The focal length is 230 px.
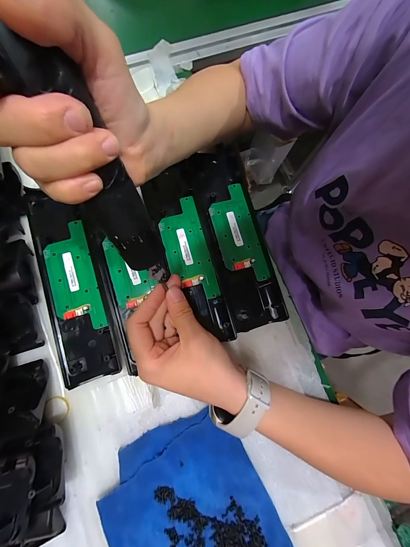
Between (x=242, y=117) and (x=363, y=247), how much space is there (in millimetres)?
216

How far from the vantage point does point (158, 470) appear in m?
0.256

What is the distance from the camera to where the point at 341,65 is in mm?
206

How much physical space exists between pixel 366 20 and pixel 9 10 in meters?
0.252

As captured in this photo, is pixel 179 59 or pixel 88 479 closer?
pixel 88 479

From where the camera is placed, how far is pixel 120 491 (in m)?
0.244

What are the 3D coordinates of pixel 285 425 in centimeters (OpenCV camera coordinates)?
(7.3, 13.9, 21.0)

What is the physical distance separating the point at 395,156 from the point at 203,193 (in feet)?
0.667

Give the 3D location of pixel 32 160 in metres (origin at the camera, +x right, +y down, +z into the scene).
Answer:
(-0.084, -0.055, 0.112)

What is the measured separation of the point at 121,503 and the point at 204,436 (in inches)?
4.16

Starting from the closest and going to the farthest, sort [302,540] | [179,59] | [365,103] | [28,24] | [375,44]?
[28,24] < [375,44] < [365,103] < [302,540] < [179,59]

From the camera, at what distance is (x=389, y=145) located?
7.77 inches

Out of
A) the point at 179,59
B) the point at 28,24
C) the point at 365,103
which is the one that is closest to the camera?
the point at 28,24

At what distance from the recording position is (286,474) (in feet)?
0.880

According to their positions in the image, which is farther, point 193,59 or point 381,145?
point 193,59

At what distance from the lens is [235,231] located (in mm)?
306

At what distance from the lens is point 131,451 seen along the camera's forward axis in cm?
25.8

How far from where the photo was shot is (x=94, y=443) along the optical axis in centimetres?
26.0

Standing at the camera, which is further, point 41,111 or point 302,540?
point 302,540

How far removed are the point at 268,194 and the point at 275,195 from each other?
0.035 metres

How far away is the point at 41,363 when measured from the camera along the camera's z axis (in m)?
0.260

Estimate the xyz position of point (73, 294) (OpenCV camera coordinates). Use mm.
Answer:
(-159, 25, 278)

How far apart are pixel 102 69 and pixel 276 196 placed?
120.0cm
